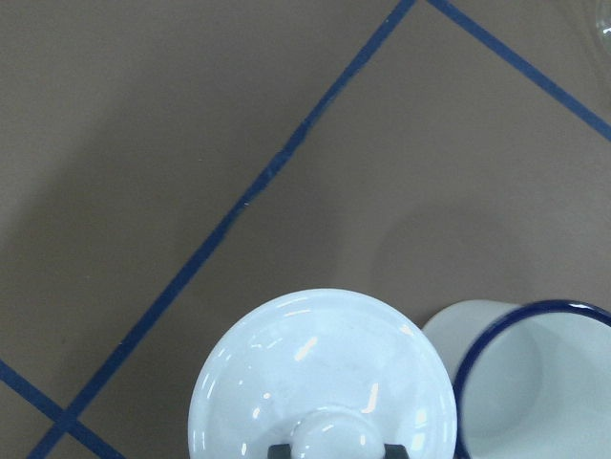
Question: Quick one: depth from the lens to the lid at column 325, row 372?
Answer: Roughly 17.2 centimeters

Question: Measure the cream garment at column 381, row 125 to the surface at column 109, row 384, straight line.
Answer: I'd need a view that shows the cream garment, and this one doesn't.

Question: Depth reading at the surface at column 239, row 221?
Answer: Roughly 31.6 centimeters

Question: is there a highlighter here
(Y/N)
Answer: N

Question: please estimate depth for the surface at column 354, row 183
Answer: Roughly 32.4 centimeters

